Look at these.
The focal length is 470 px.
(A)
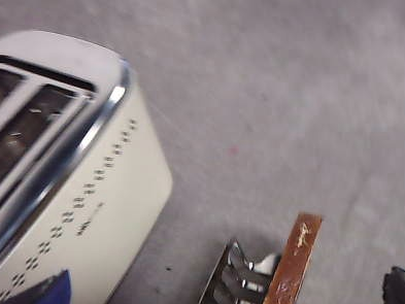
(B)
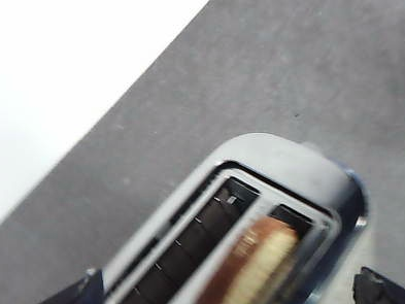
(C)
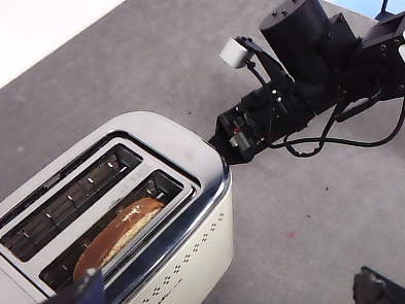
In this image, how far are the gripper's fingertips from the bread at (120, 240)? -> Approximately 27.9 cm
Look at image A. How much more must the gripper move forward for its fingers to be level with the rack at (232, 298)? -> Approximately 25.0 cm
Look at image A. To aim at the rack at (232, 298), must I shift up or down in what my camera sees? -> Down
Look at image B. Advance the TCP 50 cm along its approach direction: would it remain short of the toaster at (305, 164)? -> No
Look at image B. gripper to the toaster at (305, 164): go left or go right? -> Right
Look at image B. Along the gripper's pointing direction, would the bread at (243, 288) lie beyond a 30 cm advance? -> No
